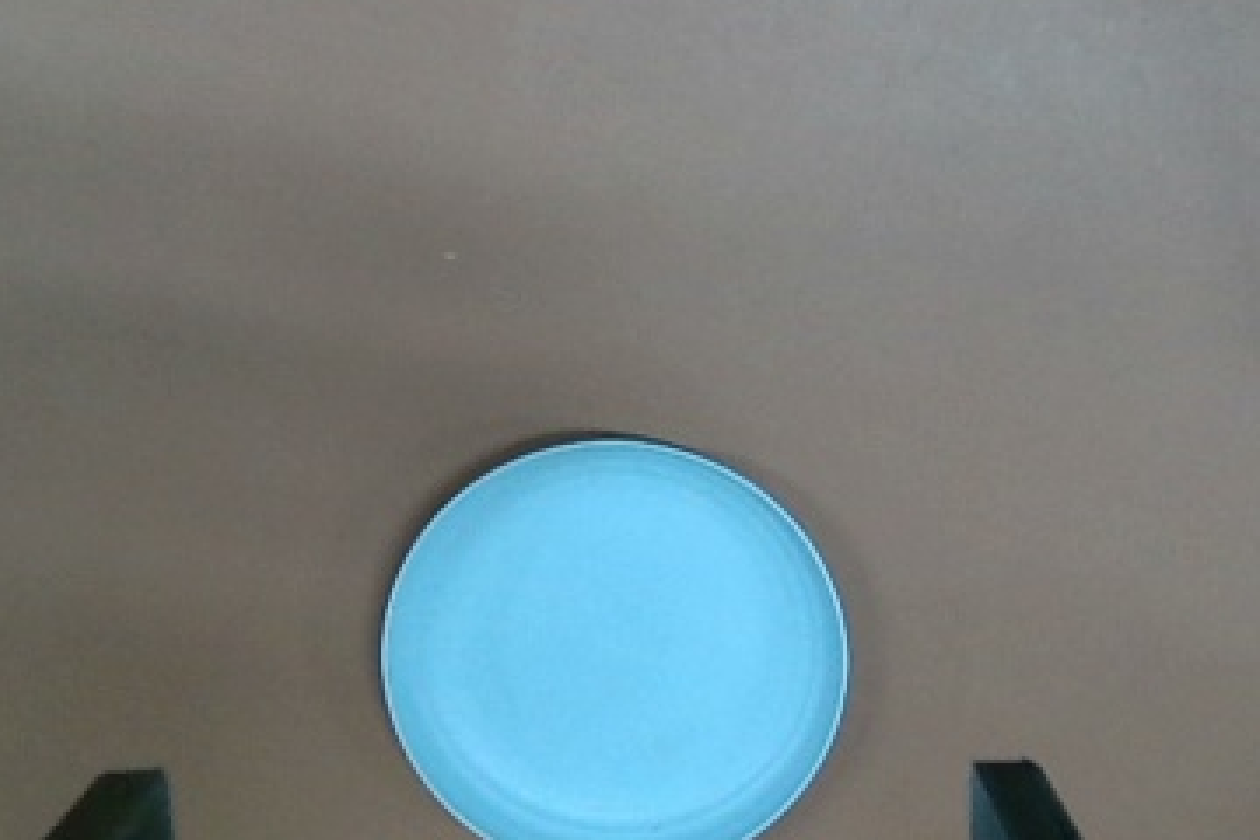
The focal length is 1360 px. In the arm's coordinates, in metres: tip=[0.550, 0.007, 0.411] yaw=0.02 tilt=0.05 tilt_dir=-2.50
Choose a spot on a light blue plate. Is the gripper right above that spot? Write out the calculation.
Light blue plate: at (614, 624)
Where the gripper would land: (670, 287)
Error right in the picture ≈ -0.026 m
Error up in the picture ≈ -0.151 m
Picture right, in the arm's axes = (cos(yaw), sin(yaw)) = (cos(0.02), sin(0.02)) = (1.000, 0.020)
Picture up, in the arm's axes = (-sin(yaw), cos(yaw)) = (-0.020, 1.000)
Move = error right × picture right + error up × picture up = -0.026 × (1.000, 0.020) + (-0.151) × (-0.020, 1.000) = (-0.023, -0.152) m
Target = tip + move = (0.550, 0.007) + (-0.023, -0.152) = (0.527, -0.145) m
Distance to move = √((-0.023)² + (-0.152)²) = 0.154 m
Lined up (within 0.02 m)? 0.154 ≥ 0.02, so no
